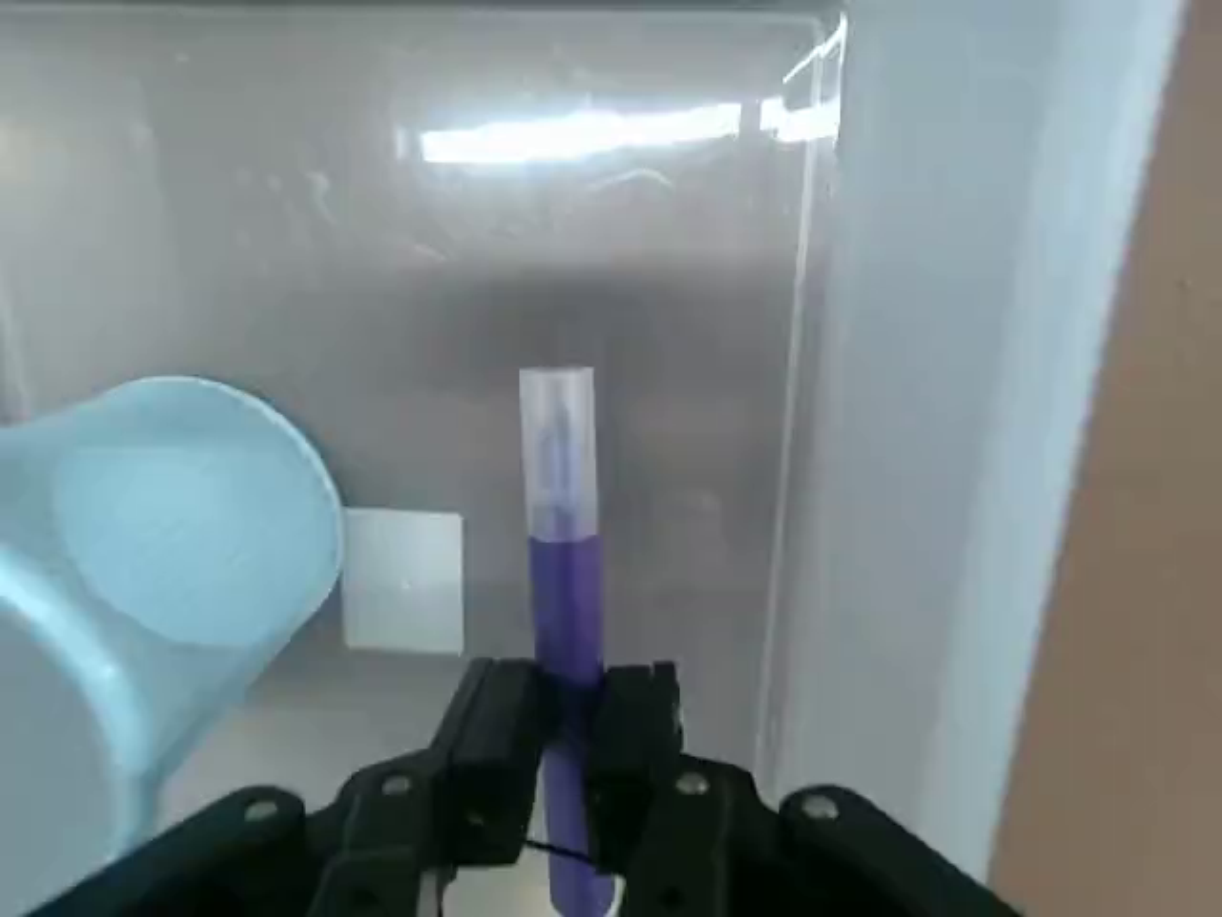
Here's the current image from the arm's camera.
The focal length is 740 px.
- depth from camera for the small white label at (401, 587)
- Approximately 21.5 cm.
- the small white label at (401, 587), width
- Looks like 3.5 cm.
